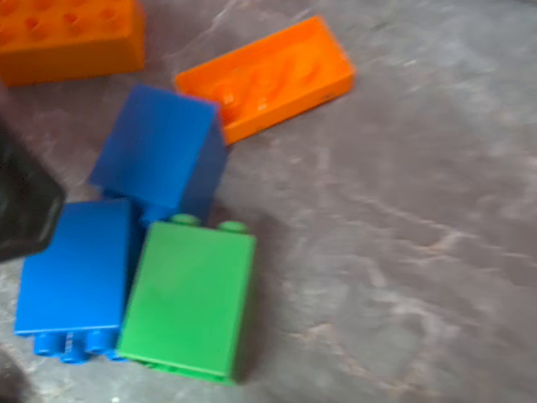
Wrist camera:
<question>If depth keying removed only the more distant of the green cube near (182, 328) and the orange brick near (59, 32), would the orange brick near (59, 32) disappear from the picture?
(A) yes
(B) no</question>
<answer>(A) yes</answer>
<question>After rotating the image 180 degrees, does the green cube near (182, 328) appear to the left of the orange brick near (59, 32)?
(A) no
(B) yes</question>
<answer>(B) yes</answer>
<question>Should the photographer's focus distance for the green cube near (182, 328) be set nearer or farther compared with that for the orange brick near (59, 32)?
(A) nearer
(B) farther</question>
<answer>(A) nearer</answer>
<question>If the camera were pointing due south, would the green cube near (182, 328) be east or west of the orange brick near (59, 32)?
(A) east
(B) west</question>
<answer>(B) west</answer>
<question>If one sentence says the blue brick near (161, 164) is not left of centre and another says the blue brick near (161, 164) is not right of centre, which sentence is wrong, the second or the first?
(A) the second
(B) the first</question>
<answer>(B) the first</answer>
